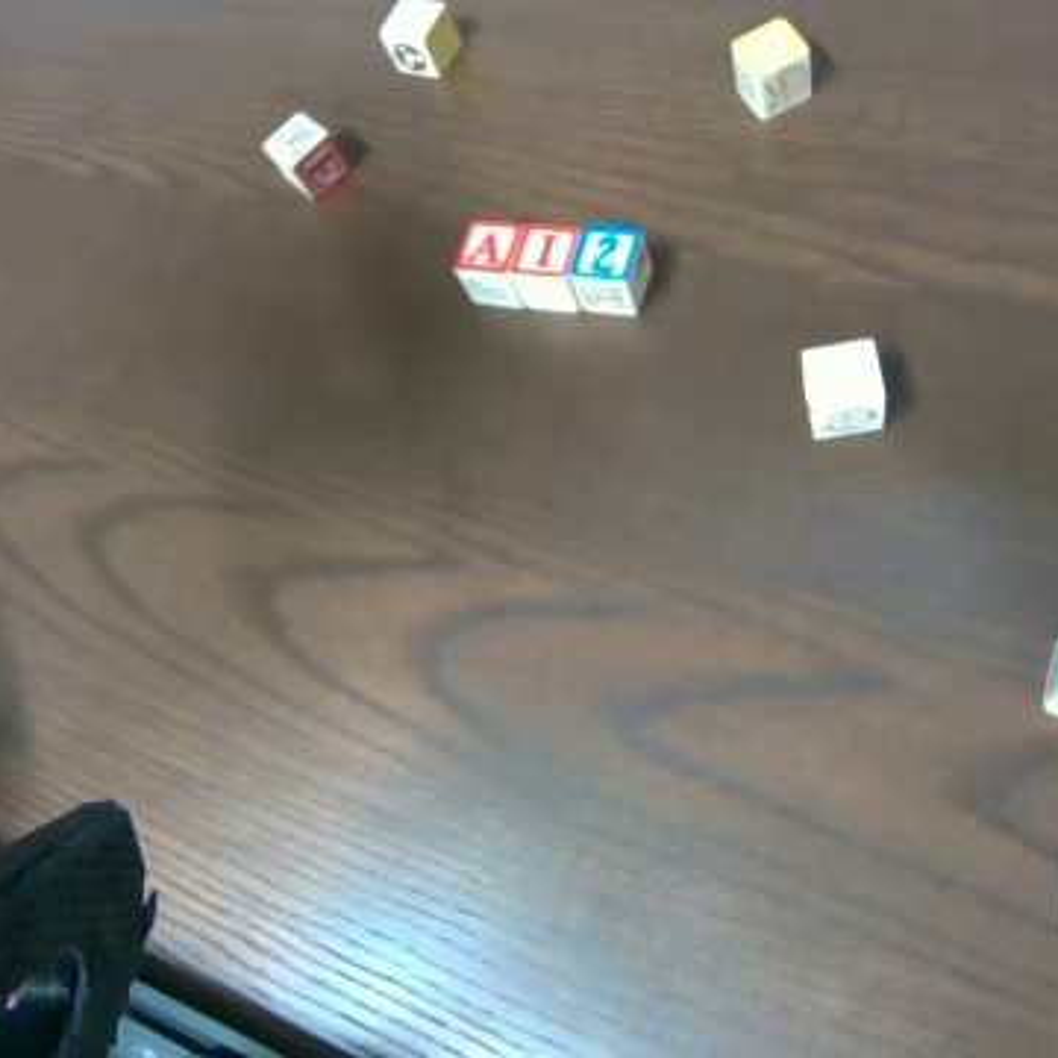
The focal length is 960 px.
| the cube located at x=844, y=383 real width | 3.2cm |
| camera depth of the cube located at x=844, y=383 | 39.4cm |
